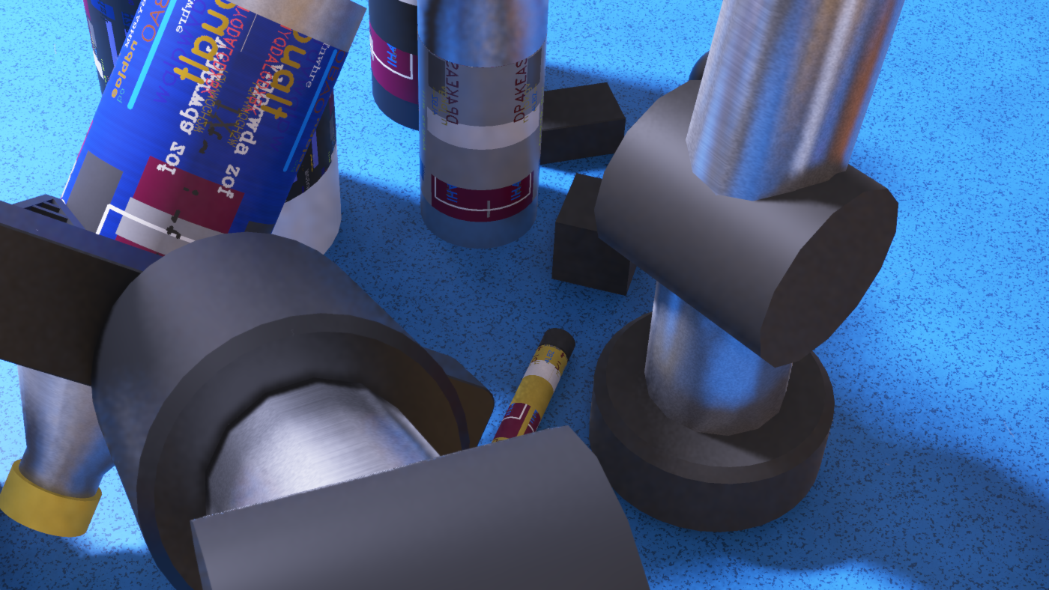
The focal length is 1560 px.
The surface at (522, 443) closer than 40 centimetres to the lens?
A. No B. Yes
B
I'd like the distance from the camera to the block at (581, 123).
A. 67.3 centimetres B. 31.0 centimetres
A
Please identify which of the surface at (392, 104) and the surface at (745, 463) is nearest the camera.
A. the surface at (745, 463) B. the surface at (392, 104)
A
Figure out whether the surface at (135, 254) or the surface at (984, 527) is nearer the camera.
A. the surface at (135, 254) B. the surface at (984, 527)
A
Please report the distance between the lens and the surface at (297, 118).
A. 47.6 centimetres B. 90.4 centimetres
A
